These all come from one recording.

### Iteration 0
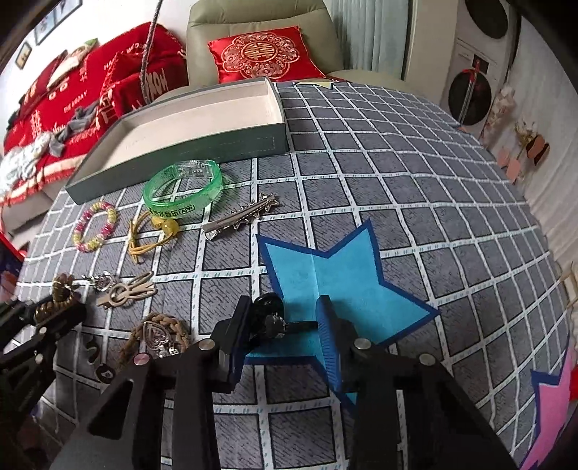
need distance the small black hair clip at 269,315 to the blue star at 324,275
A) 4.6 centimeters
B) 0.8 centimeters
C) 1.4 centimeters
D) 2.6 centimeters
A) 4.6 centimeters
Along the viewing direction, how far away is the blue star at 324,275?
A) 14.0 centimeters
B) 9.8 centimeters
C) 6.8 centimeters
A) 14.0 centimeters

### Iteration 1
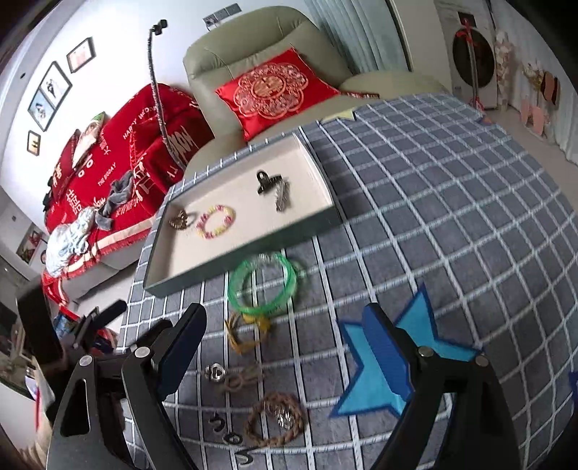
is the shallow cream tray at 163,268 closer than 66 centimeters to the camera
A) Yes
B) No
A) Yes

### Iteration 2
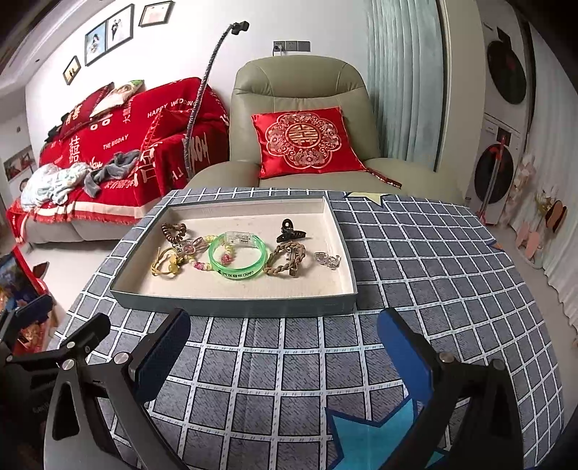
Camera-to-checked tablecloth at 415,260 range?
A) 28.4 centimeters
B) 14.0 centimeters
A) 28.4 centimeters
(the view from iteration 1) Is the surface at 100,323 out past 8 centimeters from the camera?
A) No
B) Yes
B) Yes
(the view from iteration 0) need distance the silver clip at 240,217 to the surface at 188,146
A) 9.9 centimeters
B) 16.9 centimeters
A) 9.9 centimeters
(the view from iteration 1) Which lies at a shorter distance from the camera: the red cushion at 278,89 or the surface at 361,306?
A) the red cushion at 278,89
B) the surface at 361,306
B) the surface at 361,306
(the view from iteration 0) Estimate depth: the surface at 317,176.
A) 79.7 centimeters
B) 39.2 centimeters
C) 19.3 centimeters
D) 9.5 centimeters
C) 19.3 centimeters
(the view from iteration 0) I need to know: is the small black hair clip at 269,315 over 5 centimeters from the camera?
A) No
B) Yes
B) Yes
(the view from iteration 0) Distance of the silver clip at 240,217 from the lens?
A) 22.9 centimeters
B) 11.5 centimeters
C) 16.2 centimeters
C) 16.2 centimeters
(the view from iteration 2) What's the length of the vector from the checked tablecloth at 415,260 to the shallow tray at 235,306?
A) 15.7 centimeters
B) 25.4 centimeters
B) 25.4 centimeters
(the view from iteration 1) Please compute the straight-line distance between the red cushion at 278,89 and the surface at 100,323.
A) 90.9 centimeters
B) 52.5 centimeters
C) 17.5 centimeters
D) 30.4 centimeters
A) 90.9 centimeters
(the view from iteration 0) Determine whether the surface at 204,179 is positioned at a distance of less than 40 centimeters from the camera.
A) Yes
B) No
A) Yes
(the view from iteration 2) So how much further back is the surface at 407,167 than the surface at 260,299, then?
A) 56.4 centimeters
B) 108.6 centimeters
A) 56.4 centimeters
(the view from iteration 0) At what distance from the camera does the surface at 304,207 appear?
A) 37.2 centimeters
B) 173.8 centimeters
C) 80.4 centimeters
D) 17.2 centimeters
D) 17.2 centimeters
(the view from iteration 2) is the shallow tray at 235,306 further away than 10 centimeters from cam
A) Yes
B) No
A) Yes
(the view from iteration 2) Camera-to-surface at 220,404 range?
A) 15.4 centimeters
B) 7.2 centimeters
A) 15.4 centimeters
